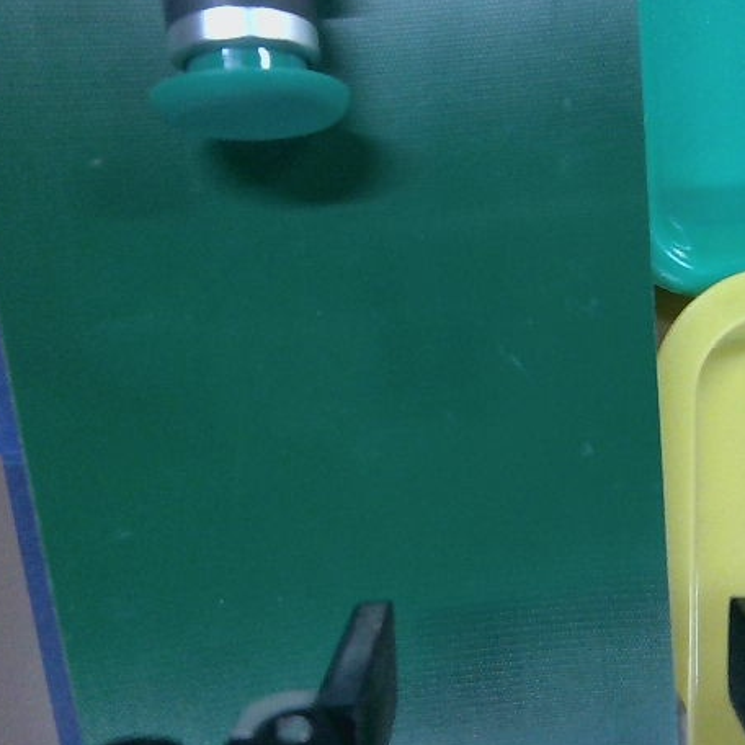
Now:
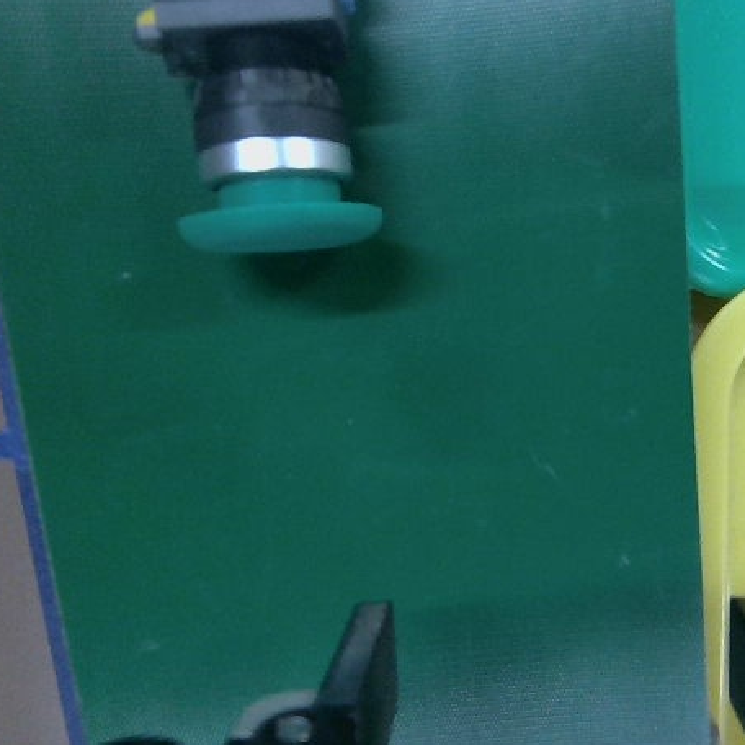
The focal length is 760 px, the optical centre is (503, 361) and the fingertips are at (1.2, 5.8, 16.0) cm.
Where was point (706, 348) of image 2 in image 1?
[671, 345]
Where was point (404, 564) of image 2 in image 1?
[391, 553]
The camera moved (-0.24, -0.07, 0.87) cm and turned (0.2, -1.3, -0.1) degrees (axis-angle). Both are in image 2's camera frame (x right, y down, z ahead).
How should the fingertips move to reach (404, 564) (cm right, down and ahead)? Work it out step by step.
Same point in image 1: (391, 553)
Lens distortion: small
Corrected for the turn = (391, 553) rotated by (-0.2, 1.3, 0.1) degrees = (408, 555)
Shift in y = 555 − 564 = -9 px, too small to triangulate
Depth by eye ≈ 17.8 cm
Right of the camera = (x − centre x) × depth / focal length = (404 − 503) × 17.8 / 760 = -2.3 cm
Down from the camera = (y − centre y) × depth / focal length = (564 − 361) × 17.8 / 760 = 4.8 cm
Offset = (right, down, depth) − fingertips = (-2.3, 4.8, 17.8) − (1.2, 5.8, 16.0) = (-3.5, -1.0, 1.8) cm
Between the fingers? no
